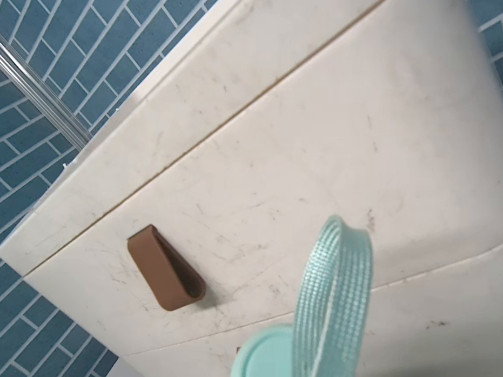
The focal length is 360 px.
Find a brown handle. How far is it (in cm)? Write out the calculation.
Pixel: (176, 283)
Opposite edges: (143, 229), (188, 304)
Span in pixels = sqrt((188 - 143)^2 + (304 - 229)^2) = 87 px
Actual span ≈ 3.6 cm
Depth = focal length * actual span / span in pixels = 360 * 3.6 / 87 = 14.9 cm
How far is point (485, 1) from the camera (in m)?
0.444
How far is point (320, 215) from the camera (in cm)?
12.8
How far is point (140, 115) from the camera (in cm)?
12.2
